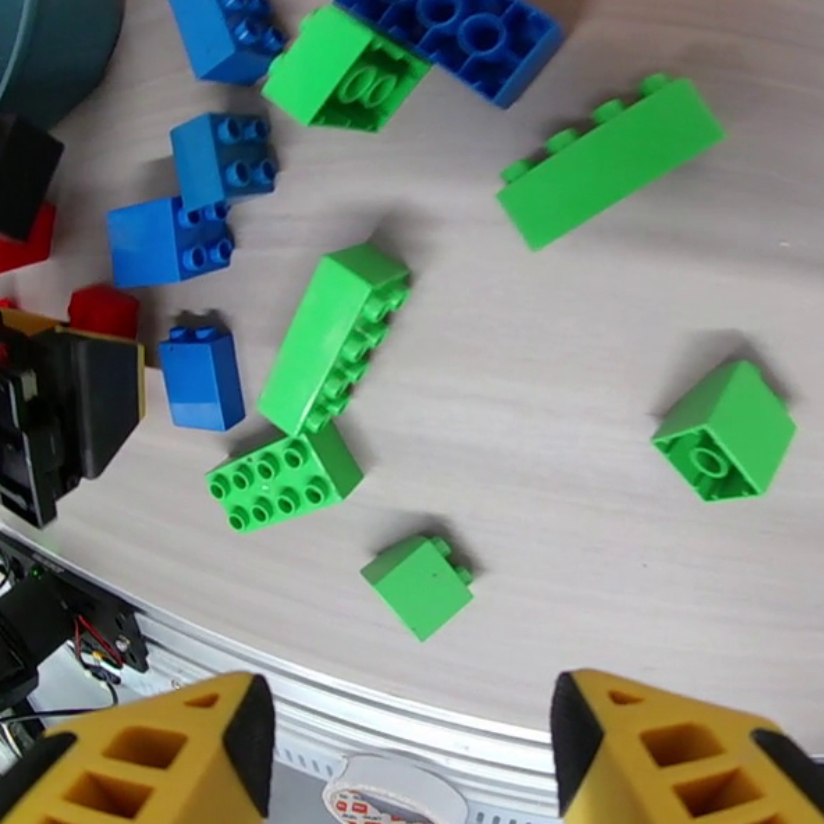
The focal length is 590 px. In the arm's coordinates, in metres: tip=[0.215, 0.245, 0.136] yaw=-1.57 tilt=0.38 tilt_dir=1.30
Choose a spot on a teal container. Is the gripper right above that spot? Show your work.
Teal container: pixel (17, 48)
Spot straight below the gripper: (560, 429)
Error right in the picture ≈ -0.186 m
Error up in the picture ≈ 0.154 m
Picture right, in the arm's axes = (cos(yaw), sin(yaw)) = (cos(-1.57), sin(-1.57)) = (0.001, -1.000)
Picture up, in the arm's axes = (-sin(yaw), cos(yaw)) = (1.000, 0.001)
Move = error right * picture right + error up * picture up = -0.186 * (0.001, -1.000) + 0.154 * (1.000, 0.001) = (0.154, 0.186) m
Goal = tip + move = (0.215, 0.245) + (0.154, 0.186) = (0.369, 0.431) m
Distance to move = sqrt(0.154^2 + 0.186^2) = 0.241 m
Lined up (within 0.02 m)? 0.241 >= 0.02, so no
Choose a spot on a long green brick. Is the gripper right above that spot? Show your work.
Long green brick: pixel (590, 171)
Spot straight below the gripper: (560, 429)
Error right in the picture ≈ 0.008 m
Error up in the picture ≈ 0.085 m
Picture right, in the arm's axes = (cos(yaw), sin(yaw)) = (cos(-1.57), sin(-1.57)) = (0.001, -1.000)
Picture up, in the arm's axes = (-sin(yaw), cos(yaw)) = (1.000, 0.001)
Move = error right * picture right + error up * picture up = 0.008 * (0.001, -1.000) + 0.085 * (1.000, 0.001) = (0.085, -0.008) m
Goal = tip + move = (0.215, 0.245) + (0.085, -0.008) = (0.300, 0.237) m
Distance to move = sqrt(0.085^2 + (-0.008)^2) = 0.085 m
Lined up (within 0.02 m)? 0.085 >= 0.02, so no
